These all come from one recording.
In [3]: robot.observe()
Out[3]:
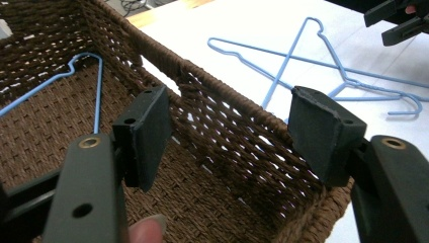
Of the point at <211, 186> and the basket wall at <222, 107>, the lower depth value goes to the basket wall at <222, 107>.
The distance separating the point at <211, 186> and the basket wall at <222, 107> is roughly 0.10 m.
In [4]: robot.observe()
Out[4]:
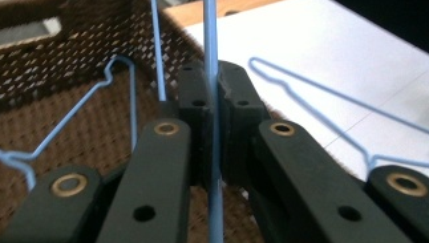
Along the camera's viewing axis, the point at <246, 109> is 0.09 m out.
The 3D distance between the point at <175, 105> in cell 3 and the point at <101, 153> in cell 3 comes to 0.16 m.
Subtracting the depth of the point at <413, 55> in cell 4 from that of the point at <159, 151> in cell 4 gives -0.53 m.
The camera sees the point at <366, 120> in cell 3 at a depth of 0.30 m.
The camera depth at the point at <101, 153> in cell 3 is 0.07 m.
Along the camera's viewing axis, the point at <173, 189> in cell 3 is 0.23 m out.
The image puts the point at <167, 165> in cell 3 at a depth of 0.24 m.
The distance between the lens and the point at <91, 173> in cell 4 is 0.06 m.
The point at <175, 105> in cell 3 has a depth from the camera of 0.23 m.
